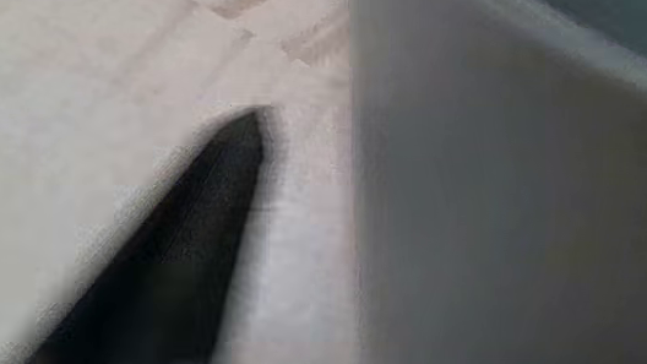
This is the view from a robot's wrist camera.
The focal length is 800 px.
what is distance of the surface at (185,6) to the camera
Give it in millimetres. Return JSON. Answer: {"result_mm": 235}
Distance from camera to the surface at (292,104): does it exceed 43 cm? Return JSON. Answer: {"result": false}
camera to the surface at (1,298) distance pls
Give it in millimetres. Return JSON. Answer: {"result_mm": 175}
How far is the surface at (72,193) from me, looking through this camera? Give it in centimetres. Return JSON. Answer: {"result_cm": 19.2}
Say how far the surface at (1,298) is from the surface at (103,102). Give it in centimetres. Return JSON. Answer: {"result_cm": 5.7}
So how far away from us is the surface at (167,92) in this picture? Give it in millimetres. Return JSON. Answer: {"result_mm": 214}
